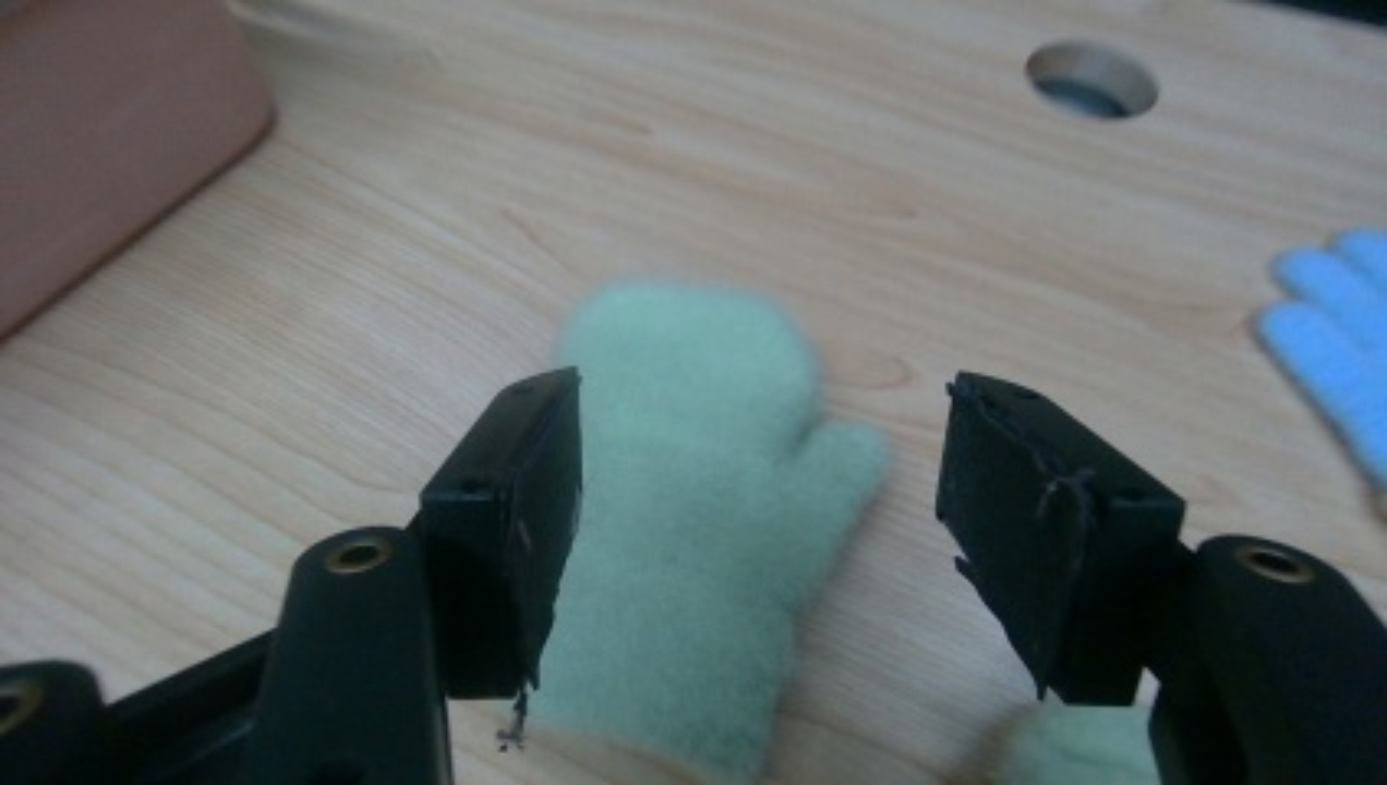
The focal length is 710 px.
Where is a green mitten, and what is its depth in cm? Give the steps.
Position in the image: (734, 482)
Edge pixels: (610, 735), (758, 302)
Size in the image = sqrt((758 - 610)**2 + (735 - 302)**2) = 458 px
True size ~ 10.6 cm
Depth = focal length * true size / size in the image = 710 * 10.6 / 458 = 16.4 cm
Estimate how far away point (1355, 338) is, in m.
0.202
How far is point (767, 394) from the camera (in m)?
0.171
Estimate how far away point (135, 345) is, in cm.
20.6
